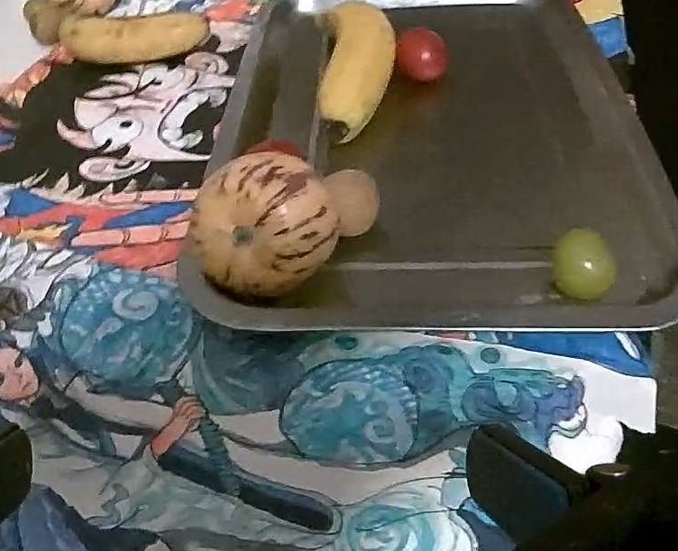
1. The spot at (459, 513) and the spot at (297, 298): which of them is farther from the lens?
the spot at (297, 298)
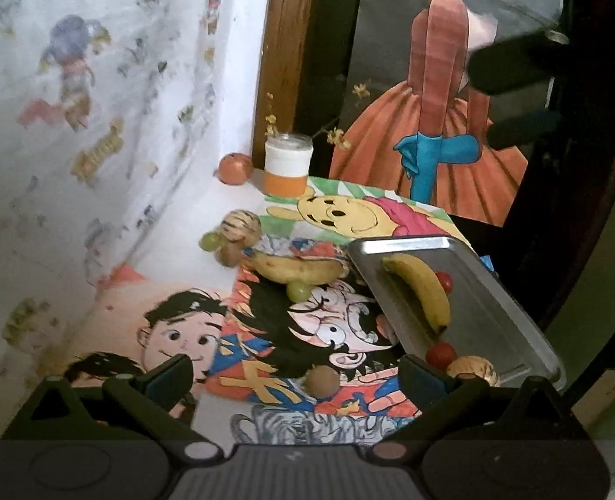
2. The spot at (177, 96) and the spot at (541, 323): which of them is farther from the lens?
the spot at (541, 323)
